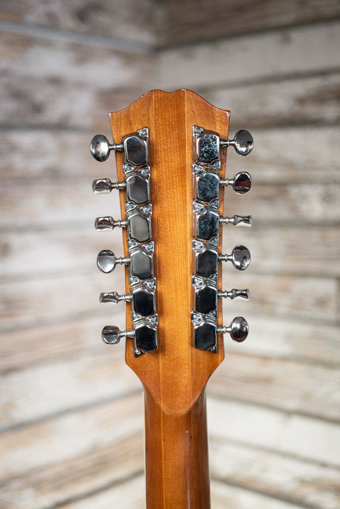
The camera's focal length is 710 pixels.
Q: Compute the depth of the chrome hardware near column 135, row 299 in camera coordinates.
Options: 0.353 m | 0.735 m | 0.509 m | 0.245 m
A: 0.509 m
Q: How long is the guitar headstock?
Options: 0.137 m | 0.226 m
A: 0.226 m
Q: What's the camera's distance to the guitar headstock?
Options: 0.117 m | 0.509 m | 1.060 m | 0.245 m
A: 0.509 m
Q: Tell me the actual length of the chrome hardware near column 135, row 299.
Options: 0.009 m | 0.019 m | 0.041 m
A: 0.041 m
